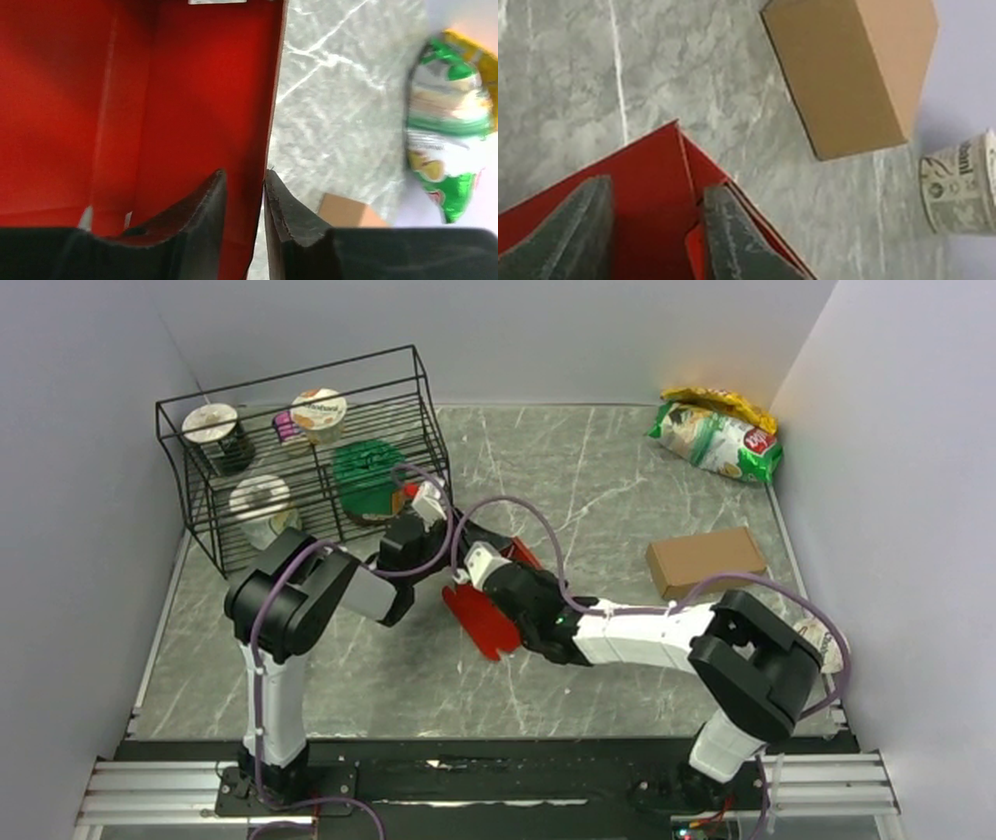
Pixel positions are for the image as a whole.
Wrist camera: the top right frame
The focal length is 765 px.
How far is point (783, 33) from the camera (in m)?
0.401
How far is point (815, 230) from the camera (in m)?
0.408
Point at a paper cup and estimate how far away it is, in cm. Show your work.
Pixel: (969, 187)
Opposite edges: (957, 143), (972, 234)
Apparent span = √((972 − 957)² + (234 − 143)²) = 92 px
Physical span ≈ 7.2 cm
Depth = focal length × physical span / apparent span = 765 × 7.2 / 92 = 59.9 cm
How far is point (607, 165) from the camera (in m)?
0.166
